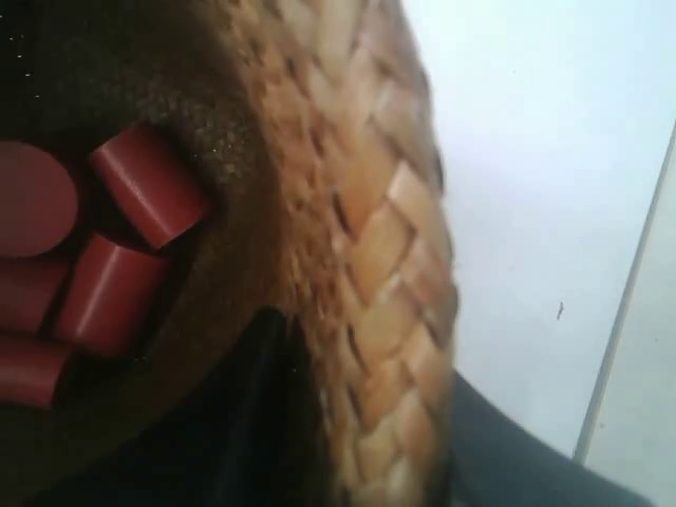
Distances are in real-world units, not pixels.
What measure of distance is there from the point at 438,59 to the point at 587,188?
0.487 ft

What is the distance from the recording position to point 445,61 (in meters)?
0.354

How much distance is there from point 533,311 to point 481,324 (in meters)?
0.044

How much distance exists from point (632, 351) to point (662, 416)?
0.204ft

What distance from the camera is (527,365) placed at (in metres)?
0.374

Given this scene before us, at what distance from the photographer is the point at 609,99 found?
39.4 cm

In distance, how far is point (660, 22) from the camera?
16.08 inches

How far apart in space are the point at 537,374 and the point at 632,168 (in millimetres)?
173

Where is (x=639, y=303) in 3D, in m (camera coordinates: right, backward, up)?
(0.232, -0.403, -0.056)

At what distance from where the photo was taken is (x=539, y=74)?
375 mm

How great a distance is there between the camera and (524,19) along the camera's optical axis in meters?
0.372

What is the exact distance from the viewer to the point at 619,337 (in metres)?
0.398

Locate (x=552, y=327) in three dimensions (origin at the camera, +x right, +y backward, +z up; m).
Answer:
(0.157, -0.380, -0.071)

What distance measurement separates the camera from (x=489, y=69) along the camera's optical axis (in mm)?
363

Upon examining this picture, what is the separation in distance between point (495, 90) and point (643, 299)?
20.0cm

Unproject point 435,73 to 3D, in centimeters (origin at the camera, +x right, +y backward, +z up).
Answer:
(6.7, -35.2, 10.6)

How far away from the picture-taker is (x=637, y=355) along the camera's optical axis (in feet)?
1.323
